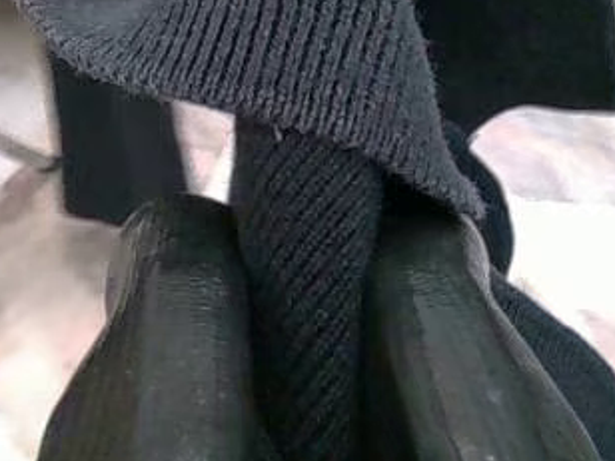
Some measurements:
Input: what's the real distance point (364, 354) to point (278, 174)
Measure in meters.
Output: Somewhere around 0.017 m.
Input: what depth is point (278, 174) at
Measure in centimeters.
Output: Depth: 7.1 cm.
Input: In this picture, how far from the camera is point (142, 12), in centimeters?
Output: The camera is 7.5 cm from point (142, 12).
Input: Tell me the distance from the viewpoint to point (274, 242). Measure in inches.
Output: 2.8 in, roughly.
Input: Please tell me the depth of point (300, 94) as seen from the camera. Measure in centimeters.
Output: Approximately 6.9 cm.
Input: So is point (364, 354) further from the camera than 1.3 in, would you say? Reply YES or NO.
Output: YES
